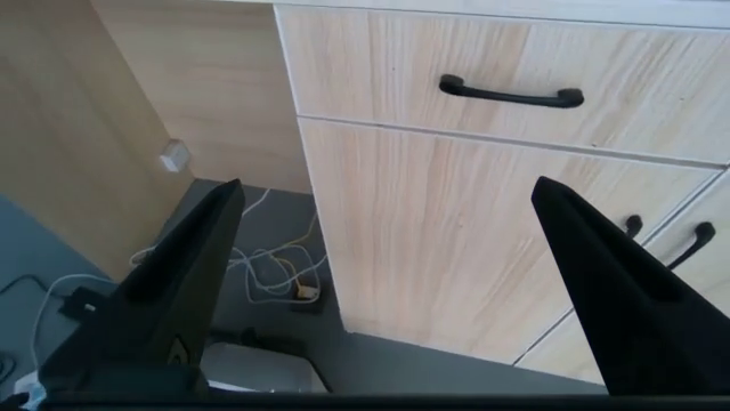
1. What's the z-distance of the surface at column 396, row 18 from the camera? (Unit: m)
0.316m.
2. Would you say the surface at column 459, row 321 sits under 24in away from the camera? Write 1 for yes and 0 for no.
0
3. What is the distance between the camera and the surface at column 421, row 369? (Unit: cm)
106.5cm.
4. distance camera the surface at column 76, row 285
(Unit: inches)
49.1in.
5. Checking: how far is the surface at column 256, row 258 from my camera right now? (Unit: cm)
128.0cm.
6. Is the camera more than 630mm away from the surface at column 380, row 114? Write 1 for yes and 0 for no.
0
